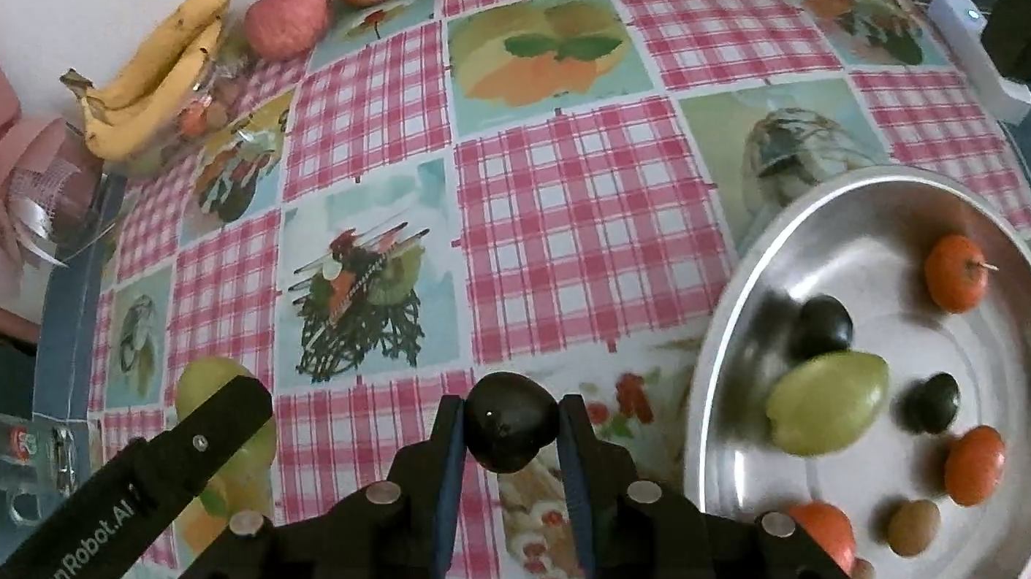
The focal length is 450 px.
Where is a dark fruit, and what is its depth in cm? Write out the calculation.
Pixel: (512, 429)
Edges: (475, 385), (537, 453)
Size in pixels = sqrt((537 - 475)**2 + (453 - 385)**2) = 92 px
Actual size ~ 2.4 cm
Distance from the camera = focal length * actual size / size in pixels = 450 * 2.4 / 92 = 11.7 cm
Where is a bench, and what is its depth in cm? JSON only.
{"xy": [568, 229], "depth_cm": 20.3}
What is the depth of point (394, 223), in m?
0.23
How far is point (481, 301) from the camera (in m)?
0.20
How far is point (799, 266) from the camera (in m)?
0.16
